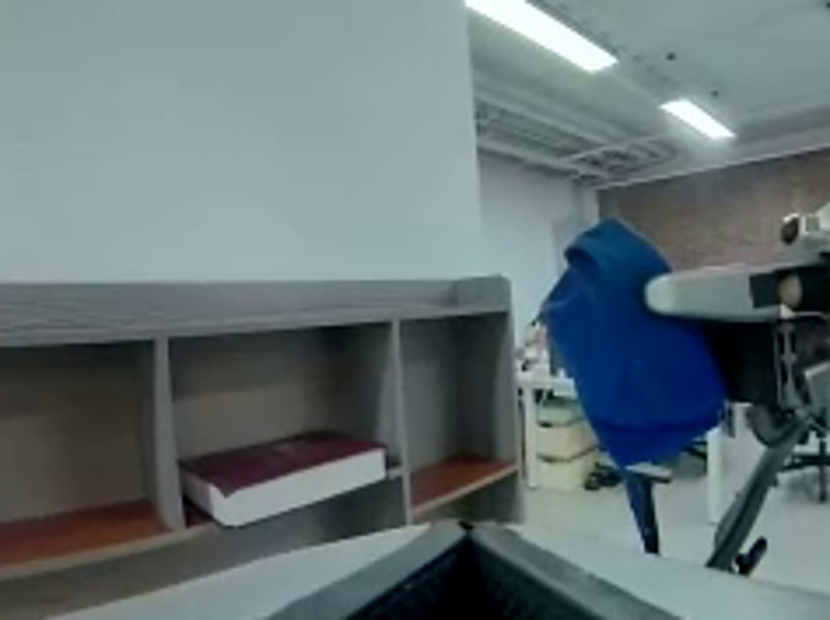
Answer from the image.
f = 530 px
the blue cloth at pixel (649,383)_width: 7.2 centimeters
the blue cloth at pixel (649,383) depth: 29.9 centimeters
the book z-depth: 51.4 centimeters
